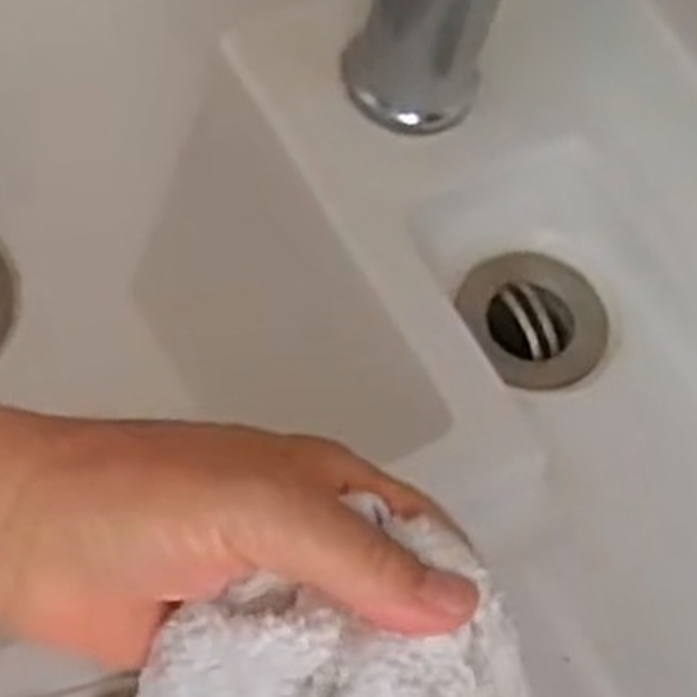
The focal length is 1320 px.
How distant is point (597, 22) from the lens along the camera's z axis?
0.545m

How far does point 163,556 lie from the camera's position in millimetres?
305

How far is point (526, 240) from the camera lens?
0.539 metres

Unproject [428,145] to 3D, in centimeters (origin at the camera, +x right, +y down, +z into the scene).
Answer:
(3.0, -7.6, 52.5)

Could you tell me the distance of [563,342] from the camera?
1.736ft

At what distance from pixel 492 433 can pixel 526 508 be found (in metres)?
0.029

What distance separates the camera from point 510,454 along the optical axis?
1.523 feet

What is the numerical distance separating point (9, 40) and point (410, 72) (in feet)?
1.131

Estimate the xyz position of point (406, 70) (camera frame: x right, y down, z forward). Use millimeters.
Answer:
(21, -104, 521)

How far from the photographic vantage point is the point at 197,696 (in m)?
0.323

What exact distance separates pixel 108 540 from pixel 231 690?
0.169 feet

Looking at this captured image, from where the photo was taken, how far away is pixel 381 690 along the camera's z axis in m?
0.308

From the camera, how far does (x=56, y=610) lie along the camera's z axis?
318 millimetres

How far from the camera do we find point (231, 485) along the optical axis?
30.1 centimetres

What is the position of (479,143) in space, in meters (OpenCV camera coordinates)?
(0.051, -0.078, 0.537)
